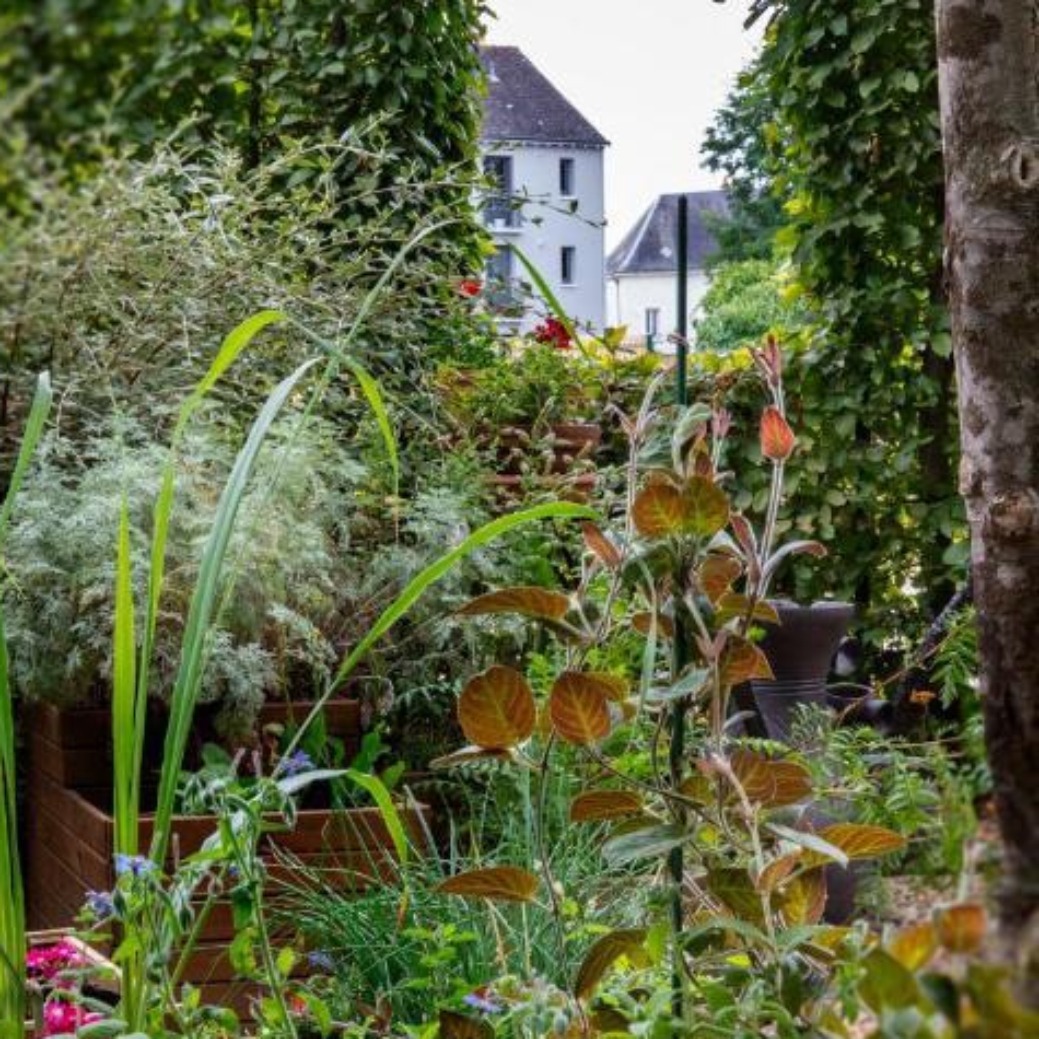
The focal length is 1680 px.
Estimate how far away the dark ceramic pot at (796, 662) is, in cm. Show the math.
Edge pixels: (819, 601), (773, 739)
Real span ≈ 25.6 cm
Span in the image = √((819 − 773)² + (739 − 601)²) = 145 px
Depth = focal length × real span / span in the image = 1680 × 25.6 / 145 = 296.6 cm
